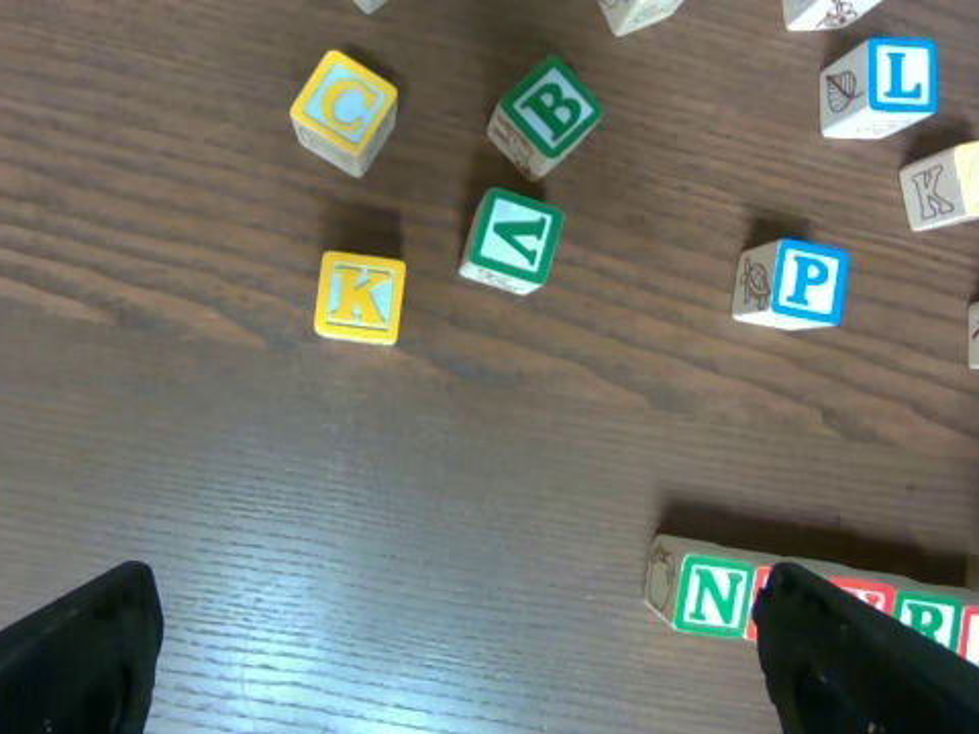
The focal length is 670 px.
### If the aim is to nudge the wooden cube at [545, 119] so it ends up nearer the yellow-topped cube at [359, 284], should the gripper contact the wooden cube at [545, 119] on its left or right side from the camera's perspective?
Right

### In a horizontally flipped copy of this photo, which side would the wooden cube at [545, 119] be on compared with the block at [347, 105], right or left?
Left

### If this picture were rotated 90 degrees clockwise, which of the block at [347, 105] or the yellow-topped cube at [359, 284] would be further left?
The yellow-topped cube

